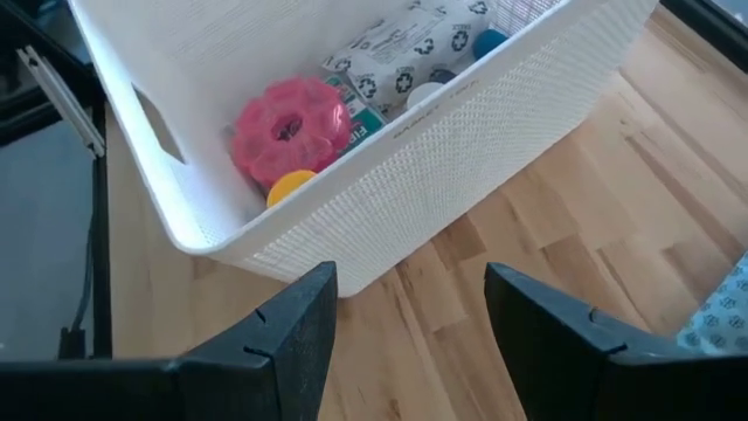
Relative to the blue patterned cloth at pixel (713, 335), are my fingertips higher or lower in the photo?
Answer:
Higher
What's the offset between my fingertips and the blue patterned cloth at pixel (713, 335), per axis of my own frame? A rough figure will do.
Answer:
Right by 24 centimetres; down by 13 centimetres; forward by 14 centimetres
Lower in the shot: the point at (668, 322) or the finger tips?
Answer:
The point at (668, 322)
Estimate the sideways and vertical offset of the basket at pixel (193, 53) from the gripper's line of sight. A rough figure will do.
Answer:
Left by 20 centimetres; up by 7 centimetres
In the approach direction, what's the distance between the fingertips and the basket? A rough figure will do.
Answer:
~32 centimetres
